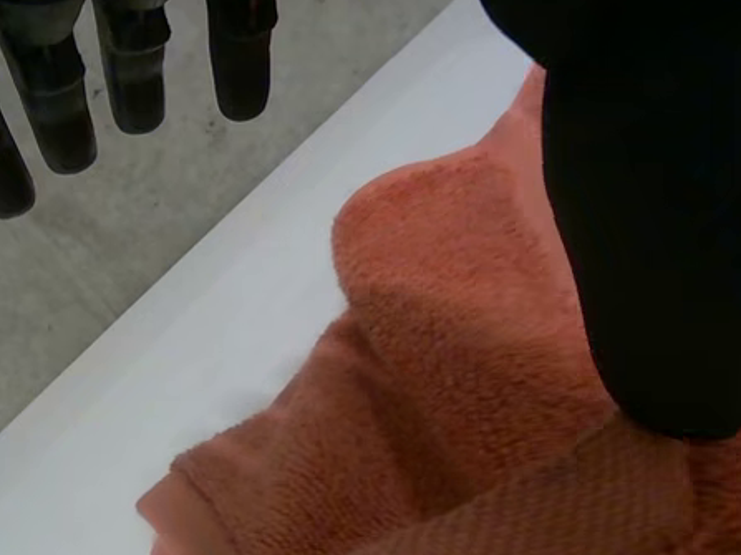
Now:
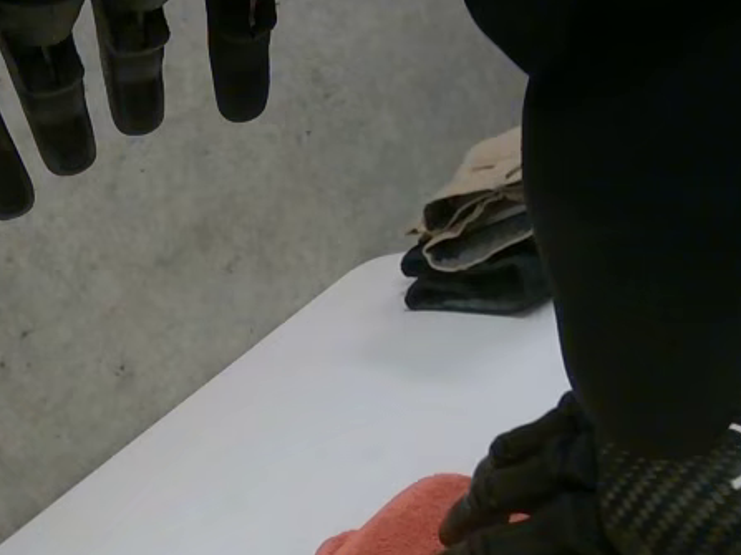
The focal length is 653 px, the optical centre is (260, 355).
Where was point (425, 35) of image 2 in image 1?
out of view
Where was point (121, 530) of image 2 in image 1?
[229, 263]
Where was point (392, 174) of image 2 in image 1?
out of view
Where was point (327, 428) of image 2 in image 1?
[456, 96]
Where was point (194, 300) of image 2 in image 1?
[282, 38]
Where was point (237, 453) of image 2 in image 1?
[350, 159]
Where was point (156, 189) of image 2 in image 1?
out of view
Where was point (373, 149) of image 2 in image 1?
out of view
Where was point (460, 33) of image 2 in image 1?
out of view
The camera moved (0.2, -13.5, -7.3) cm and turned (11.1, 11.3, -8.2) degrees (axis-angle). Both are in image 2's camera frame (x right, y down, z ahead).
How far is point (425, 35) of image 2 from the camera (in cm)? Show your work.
Match in image 1: out of view, so can't triangulate
Depth by eye ≈ 111.5 cm
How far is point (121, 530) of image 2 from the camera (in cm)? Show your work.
Match in image 1: (229, 263)
Lens distortion: small
Corrected for the turn = (229, 263) rotated by (-11.1, -11.3, 8.2) degrees = (103, 376)
Shift in y = 376 - 530 = -154 px
Pixels from centre = 376 - 355 = 21 px
Depth = (focal length · move down - pixels from centre · move ahead) / shift = (653 · (-13.5) - 21 · (-7.3)) / (-154) = (-8815.5 - (-153.3)) / (-154) = -8662.2 / (-154) = 56.2 cm
